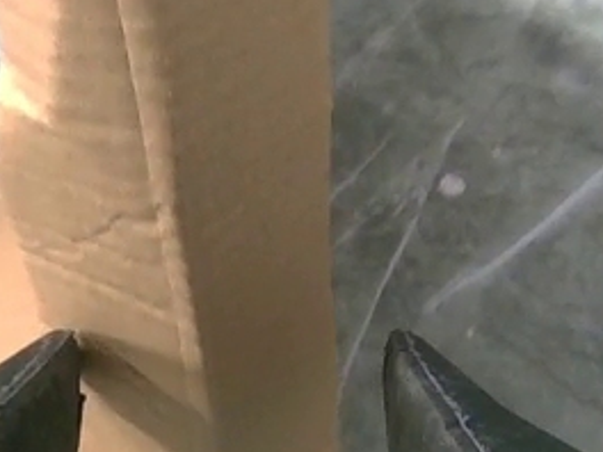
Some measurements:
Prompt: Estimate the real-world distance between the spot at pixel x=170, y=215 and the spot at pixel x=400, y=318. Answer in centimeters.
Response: About 13.3 cm.

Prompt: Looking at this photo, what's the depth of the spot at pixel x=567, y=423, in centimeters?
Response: About 19.5 cm.

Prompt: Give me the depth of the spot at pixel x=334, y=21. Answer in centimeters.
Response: About 27.7 cm.

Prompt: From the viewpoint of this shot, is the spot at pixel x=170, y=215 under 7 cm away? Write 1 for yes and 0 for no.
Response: 0

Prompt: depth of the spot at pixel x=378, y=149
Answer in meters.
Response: About 0.253 m.

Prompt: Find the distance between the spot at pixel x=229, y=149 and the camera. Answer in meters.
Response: About 0.115 m.

